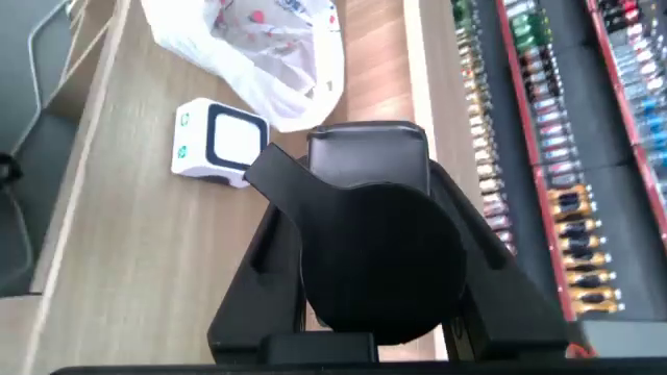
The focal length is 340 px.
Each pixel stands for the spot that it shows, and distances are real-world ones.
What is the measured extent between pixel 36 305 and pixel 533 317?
41.5cm

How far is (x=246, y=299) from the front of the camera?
7.7 cm

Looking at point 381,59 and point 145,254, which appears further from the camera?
point 381,59

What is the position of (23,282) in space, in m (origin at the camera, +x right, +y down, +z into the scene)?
(-0.743, 0.238, 0.810)

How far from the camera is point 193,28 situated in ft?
1.458

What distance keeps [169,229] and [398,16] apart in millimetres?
666

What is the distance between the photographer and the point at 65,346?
32.6 centimetres

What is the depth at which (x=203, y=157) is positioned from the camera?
0.413 m

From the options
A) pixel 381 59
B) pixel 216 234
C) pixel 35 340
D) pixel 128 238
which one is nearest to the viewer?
pixel 35 340

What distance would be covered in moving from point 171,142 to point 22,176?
701 millimetres

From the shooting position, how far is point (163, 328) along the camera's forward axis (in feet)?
1.306

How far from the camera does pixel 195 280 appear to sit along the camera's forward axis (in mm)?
440

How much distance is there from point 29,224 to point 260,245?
1057 millimetres

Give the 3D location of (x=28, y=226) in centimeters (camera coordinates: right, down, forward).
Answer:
(-75.7, 10.6, 83.9)

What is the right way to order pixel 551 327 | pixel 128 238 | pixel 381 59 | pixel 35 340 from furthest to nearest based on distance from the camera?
1. pixel 381 59
2. pixel 128 238
3. pixel 35 340
4. pixel 551 327

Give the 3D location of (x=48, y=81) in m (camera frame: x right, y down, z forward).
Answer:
(-0.787, -0.283, 0.934)

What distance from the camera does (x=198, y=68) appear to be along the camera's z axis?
49.7 cm

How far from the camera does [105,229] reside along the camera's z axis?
1.209 feet

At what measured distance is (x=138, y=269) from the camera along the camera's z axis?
38.7 cm

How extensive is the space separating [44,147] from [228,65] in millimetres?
763

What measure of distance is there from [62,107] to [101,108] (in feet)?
2.491

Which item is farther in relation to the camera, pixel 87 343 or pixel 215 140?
pixel 215 140

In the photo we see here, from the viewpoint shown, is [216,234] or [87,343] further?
[216,234]
